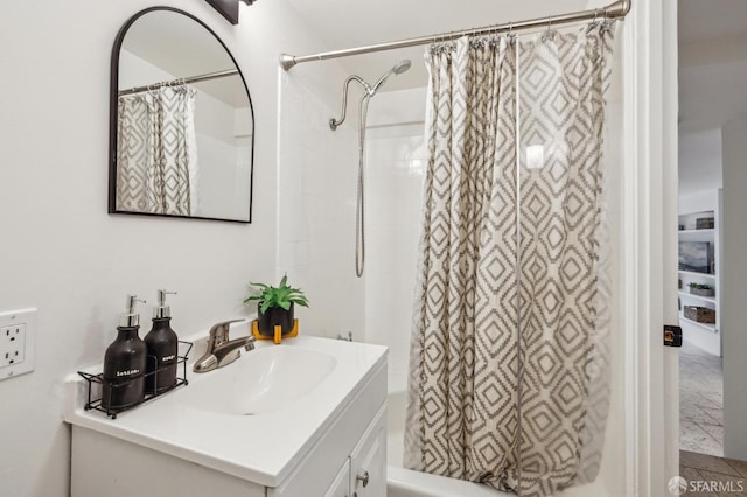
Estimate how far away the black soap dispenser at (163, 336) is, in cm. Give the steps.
Edges: (159, 289), (162, 393)
Physical size ~ 23.9 cm
Size in pixels = sqrt((162 - 159)**2 + (393 - 289)**2) = 104 px
Focal length ~ 330 px
Distance = focal length * physical size / size in pixels = 330 * 23.9 / 104 = 75.8 cm
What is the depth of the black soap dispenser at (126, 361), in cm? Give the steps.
Edges: (129, 295), (121, 411)
Physical size ~ 23.6 cm
Size in pixels = sqrt((129 - 121)**2 + (411 - 295)**2) = 116 px
Distance = focal length * physical size / size in pixels = 330 * 23.6 / 116 = 67.1 cm
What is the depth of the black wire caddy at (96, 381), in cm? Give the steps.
Edges: (80, 376), (193, 343)
Physical size ~ 24.6 cm
Size in pixels = sqrt((193 - 80)**2 + (376 - 343)**2) = 118 px
Distance = focal length * physical size / size in pixels = 330 * 24.6 / 118 = 68.8 cm
